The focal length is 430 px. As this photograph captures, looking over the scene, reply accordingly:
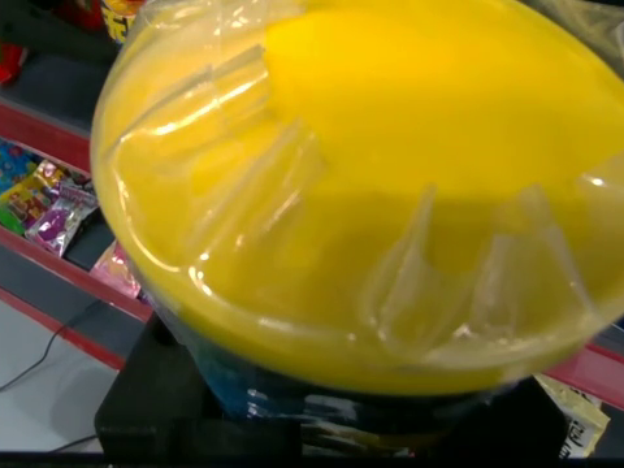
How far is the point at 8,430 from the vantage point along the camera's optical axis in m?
1.074

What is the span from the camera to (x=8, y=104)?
16.86 inches

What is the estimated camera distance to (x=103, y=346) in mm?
1090

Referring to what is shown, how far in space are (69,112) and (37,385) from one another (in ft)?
3.404

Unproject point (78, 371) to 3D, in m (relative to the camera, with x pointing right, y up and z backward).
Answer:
(-0.665, -0.392, -1.158)

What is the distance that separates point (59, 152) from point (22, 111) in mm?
60

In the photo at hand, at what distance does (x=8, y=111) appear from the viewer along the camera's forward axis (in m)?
0.429

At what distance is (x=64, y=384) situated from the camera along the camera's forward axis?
1.138 meters

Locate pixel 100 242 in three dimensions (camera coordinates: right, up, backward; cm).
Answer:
(-42.5, -1.8, -82.3)

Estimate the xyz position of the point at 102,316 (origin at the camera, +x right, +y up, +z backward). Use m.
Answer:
(-0.579, -0.229, -1.129)

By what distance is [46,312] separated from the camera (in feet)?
3.686

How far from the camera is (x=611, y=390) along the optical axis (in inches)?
13.03

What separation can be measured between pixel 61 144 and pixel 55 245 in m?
0.462

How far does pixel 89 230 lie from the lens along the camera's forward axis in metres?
0.833

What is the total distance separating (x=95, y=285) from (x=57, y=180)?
10.70 inches

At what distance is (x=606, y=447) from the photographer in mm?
695
